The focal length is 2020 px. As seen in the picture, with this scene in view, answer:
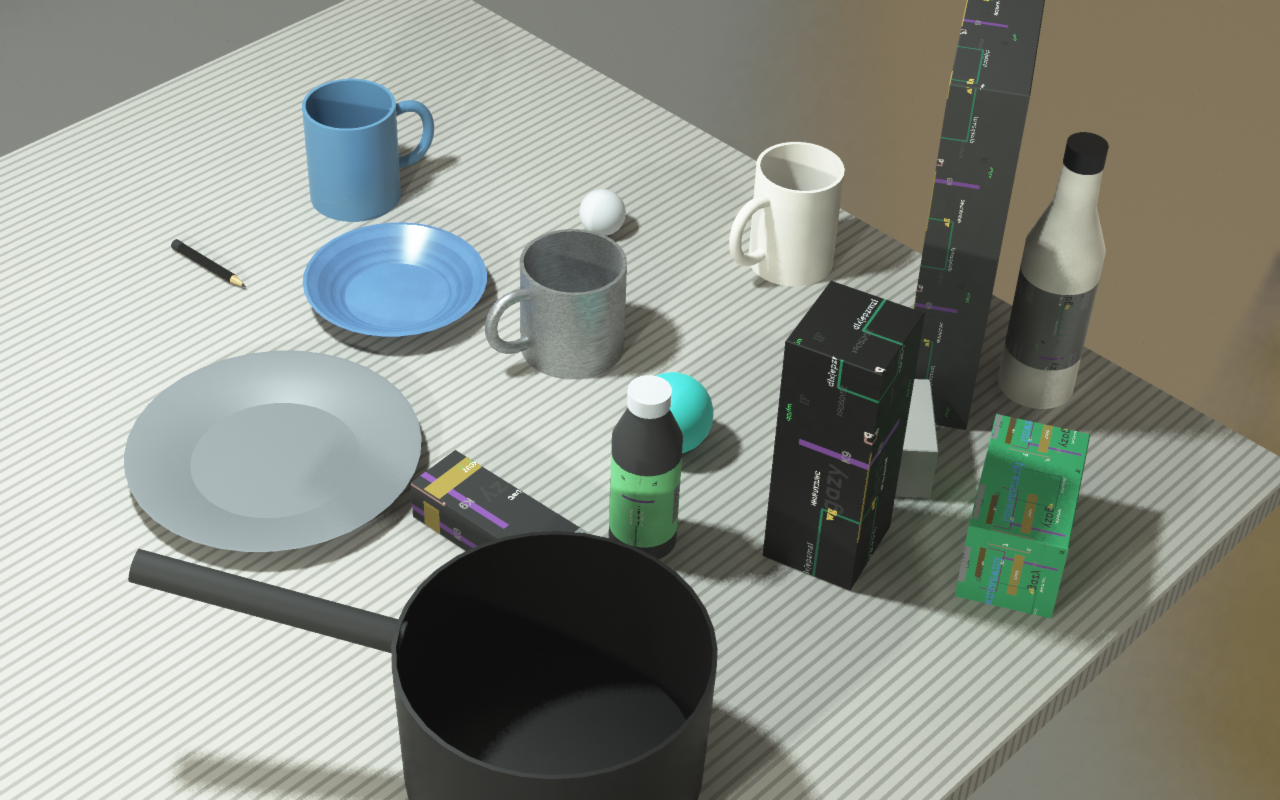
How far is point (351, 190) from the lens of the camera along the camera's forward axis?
172.2cm

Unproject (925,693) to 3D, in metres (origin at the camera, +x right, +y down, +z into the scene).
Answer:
(0.194, 0.199, 1.373)

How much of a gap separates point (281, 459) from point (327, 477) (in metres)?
0.041

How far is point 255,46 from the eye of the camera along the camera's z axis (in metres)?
1.947

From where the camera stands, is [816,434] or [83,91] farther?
[83,91]

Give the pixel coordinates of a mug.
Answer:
[567,318]

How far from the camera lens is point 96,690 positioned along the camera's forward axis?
1.351 m

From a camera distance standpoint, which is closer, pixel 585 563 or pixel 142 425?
pixel 585 563

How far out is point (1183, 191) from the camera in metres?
3.376

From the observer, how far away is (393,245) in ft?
5.584

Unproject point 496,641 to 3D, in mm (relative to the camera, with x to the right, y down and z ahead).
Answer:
(-97, 163, 1364)

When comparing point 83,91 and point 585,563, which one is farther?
point 83,91

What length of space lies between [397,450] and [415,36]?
23.70 inches

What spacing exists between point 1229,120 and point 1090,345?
713 millimetres

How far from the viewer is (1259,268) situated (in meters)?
3.225

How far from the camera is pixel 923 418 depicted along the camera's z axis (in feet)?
4.945

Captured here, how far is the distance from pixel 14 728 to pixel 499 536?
0.346 metres

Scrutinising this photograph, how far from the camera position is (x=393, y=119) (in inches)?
67.30
